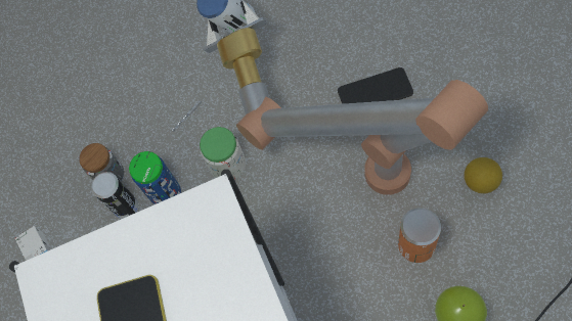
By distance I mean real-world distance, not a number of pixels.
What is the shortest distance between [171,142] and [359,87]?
40.4cm

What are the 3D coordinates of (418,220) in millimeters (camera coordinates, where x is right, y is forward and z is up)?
(221, 1207, -101)

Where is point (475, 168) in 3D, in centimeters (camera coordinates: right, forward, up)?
(33.9, 129.6, -1.4)

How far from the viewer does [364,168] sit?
135.1 centimetres

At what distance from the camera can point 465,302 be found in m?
1.191

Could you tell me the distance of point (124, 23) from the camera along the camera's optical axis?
1.587m

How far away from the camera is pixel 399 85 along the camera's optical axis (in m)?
1.437

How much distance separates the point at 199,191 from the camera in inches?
31.50

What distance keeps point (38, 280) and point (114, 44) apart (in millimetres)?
891

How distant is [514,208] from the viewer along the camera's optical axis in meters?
1.323

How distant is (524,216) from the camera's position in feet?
4.316

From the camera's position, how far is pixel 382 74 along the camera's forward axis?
145.1 cm

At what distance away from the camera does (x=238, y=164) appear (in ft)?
4.467

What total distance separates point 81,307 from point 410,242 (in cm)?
61.6

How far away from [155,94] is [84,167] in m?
0.250

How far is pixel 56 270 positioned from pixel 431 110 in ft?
1.722

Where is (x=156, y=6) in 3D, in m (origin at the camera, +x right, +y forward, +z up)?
(-0.299, 1.594, 0.355)
